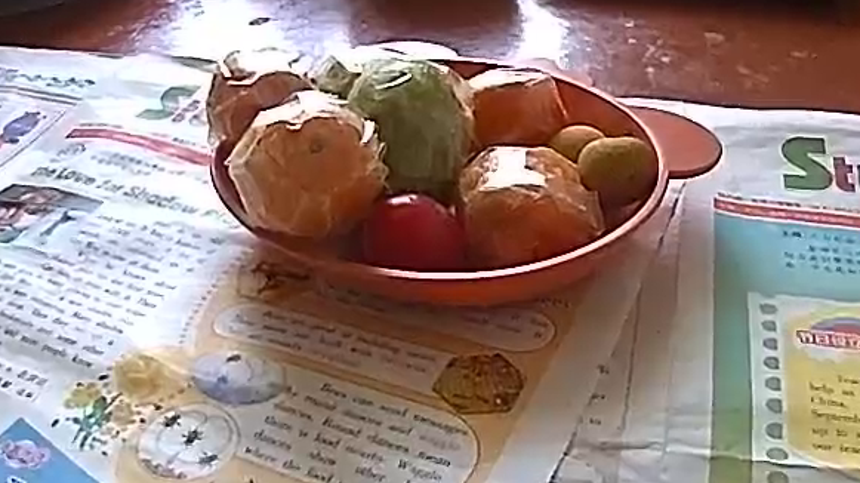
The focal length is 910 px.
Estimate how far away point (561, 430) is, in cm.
23.2
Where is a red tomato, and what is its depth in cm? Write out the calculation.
Location: (415, 228)
Edge pixels: (361, 232), (464, 232)
Size in pixels = 464 - 361 = 103 px
Actual size ≈ 2.9 cm
Depth = focal length * actual size / size in pixels = 910 * 2.9 / 103 = 25.6 cm
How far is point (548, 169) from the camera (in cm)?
26.7
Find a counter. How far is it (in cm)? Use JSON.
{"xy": [776, 27], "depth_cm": 44.1}
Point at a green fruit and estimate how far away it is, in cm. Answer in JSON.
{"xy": [419, 116], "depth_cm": 27.7}
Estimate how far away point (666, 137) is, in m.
0.30
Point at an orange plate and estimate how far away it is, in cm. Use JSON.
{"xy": [480, 280], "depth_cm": 24.1}
